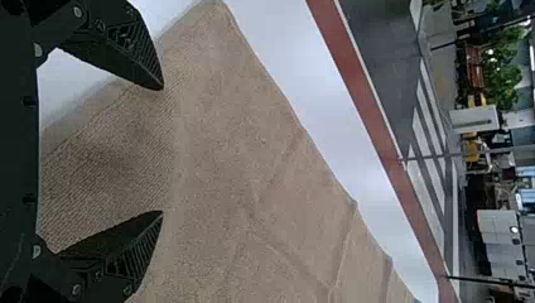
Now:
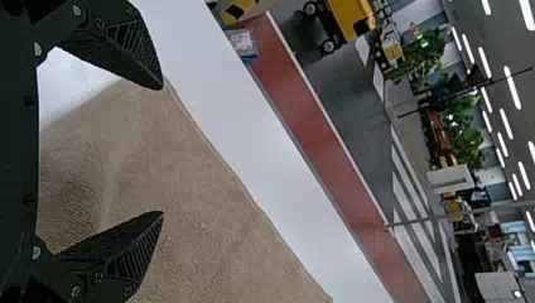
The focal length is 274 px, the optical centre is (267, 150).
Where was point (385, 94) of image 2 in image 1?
[421, 22]
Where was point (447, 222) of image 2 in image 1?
[460, 161]
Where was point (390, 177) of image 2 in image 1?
[411, 112]
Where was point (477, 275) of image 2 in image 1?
[479, 212]
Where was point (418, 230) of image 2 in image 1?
[430, 166]
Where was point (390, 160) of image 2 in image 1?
[414, 96]
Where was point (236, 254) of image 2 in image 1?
[291, 147]
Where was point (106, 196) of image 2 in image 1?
[208, 89]
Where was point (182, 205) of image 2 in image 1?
[255, 104]
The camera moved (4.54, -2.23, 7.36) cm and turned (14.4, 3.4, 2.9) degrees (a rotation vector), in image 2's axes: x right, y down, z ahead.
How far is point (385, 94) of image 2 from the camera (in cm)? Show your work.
Match in image 1: (421, 22)
Lens distortion: small
Without the rotation = (421, 22) rotated by (-14.4, -3.4, -2.9) degrees = (385, 95)
Parallax in y = 95 - 94 = 1 px, too small to triangulate
Estimated depth ≈ 678.5 cm
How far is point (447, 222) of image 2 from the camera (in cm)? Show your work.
Match in image 1: (460, 161)
Lens distortion: small
Without the rotation = (460, 161) rotated by (-14.4, -3.4, -2.9) degrees = (445, 221)
Parallax in x = 445 - 447 = -2 px, too small to triangulate
Estimated depth ≈ 736.6 cm
